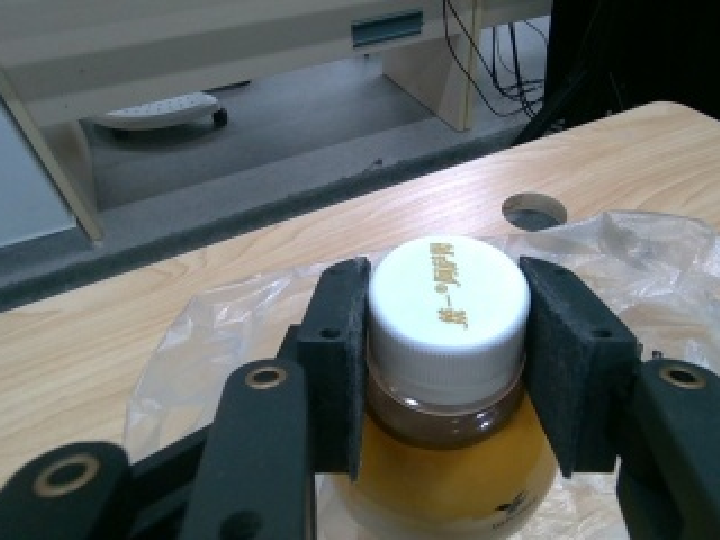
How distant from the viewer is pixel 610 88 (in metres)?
1.262

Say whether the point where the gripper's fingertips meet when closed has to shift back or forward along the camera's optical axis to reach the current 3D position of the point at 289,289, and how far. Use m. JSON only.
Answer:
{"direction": "forward", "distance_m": 0.108}

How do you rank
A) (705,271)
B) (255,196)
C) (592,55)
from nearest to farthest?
(705,271) → (592,55) → (255,196)

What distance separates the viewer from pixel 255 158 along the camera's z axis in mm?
1625

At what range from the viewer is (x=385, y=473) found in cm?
8.7

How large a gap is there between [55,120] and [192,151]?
1.760ft

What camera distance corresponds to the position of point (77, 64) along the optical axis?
1.119 m

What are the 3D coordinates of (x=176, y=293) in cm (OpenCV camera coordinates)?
(-12.2, 1.6, 33.6)

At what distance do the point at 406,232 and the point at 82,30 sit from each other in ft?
3.515

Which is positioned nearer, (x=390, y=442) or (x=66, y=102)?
(x=390, y=442)

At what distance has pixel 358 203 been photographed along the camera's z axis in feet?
1.299

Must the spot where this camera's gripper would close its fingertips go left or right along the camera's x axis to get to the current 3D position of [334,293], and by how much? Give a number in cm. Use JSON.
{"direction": "left", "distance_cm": 2.2}

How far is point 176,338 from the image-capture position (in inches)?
7.12

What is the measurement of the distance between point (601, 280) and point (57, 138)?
4.757 feet

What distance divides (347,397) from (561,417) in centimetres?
3.4

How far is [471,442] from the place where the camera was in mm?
83

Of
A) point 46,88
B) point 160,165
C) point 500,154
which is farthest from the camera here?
point 160,165

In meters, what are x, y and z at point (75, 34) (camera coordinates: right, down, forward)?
(-0.609, -0.505, 1.084)

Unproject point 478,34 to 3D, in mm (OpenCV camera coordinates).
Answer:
(357, -709, 1446)

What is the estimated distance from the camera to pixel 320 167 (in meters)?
1.555

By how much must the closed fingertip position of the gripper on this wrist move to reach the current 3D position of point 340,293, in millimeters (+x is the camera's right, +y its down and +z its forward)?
(-20, -3, -25)

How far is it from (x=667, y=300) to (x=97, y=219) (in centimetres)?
143.4

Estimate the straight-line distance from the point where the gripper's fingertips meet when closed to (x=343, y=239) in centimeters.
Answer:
25.7

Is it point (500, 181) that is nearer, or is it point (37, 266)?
point (500, 181)

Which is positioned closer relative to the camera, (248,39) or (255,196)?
(248,39)

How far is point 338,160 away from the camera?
157.7 cm

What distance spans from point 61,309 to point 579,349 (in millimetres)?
348
